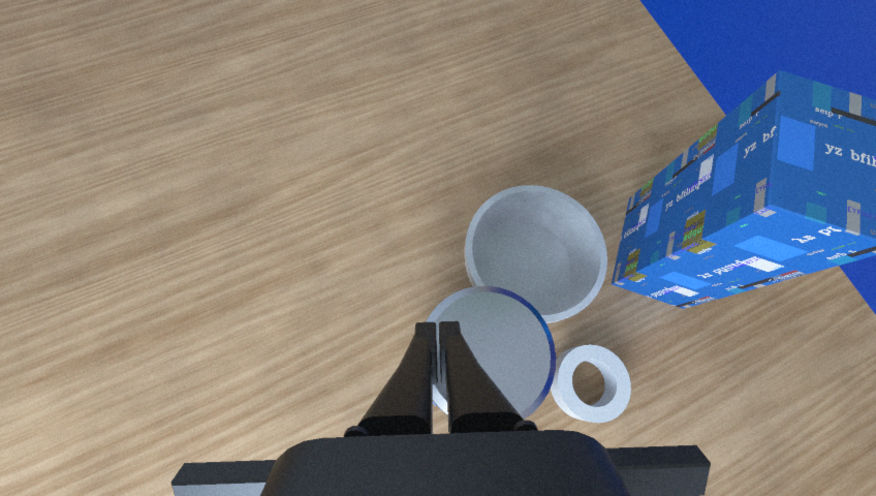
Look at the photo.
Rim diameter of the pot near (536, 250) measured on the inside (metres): 0.092
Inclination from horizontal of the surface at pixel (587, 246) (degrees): 81
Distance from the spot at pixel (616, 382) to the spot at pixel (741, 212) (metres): 0.146
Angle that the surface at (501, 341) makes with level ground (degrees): 0
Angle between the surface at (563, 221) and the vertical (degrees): 15
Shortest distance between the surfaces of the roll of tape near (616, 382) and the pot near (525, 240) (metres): 0.023
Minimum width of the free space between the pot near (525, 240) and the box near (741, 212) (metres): 0.022
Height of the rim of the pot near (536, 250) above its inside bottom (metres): 0.037
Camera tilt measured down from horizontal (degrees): 72
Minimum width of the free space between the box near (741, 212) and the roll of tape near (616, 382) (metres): 0.055
